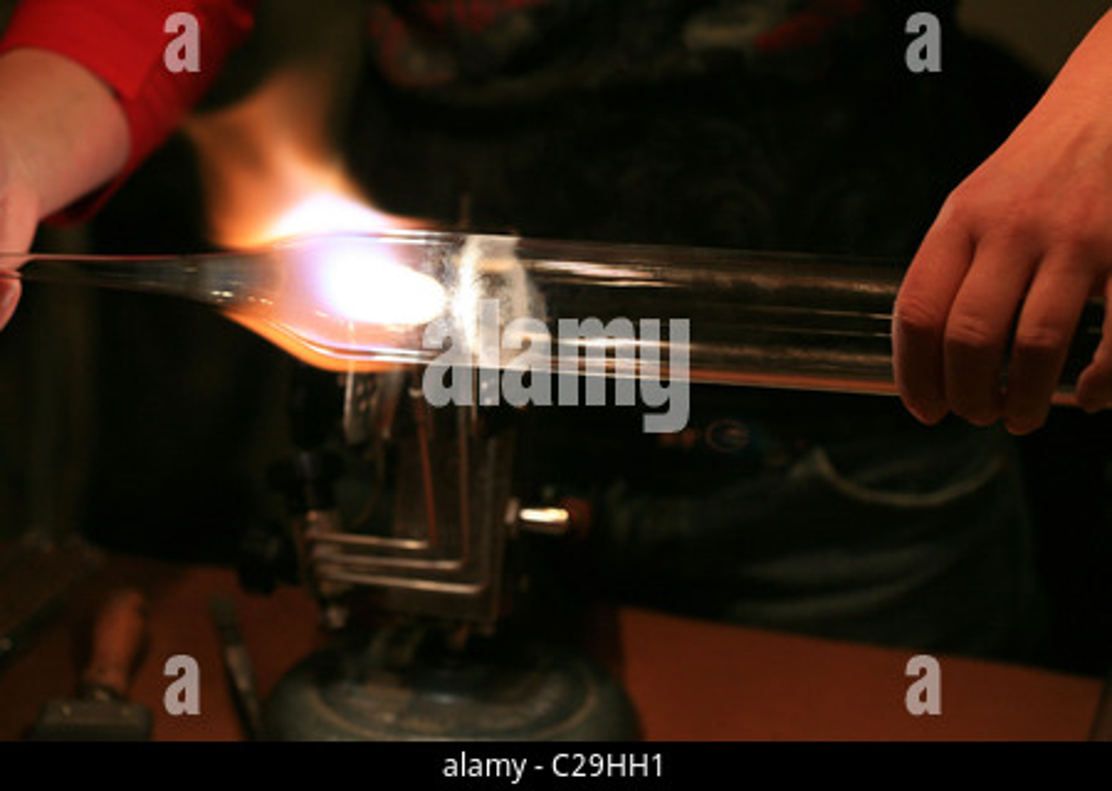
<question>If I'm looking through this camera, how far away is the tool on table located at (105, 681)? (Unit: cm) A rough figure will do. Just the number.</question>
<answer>93</answer>
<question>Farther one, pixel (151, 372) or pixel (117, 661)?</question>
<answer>pixel (151, 372)</answer>
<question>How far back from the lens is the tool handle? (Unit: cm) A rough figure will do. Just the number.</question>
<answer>96</answer>
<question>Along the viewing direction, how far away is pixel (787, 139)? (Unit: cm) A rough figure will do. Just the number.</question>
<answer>104</answer>
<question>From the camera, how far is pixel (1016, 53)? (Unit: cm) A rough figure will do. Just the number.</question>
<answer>105</answer>
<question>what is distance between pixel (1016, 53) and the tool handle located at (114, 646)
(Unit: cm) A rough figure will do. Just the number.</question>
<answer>70</answer>
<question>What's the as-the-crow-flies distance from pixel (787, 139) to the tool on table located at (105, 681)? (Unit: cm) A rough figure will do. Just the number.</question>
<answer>55</answer>
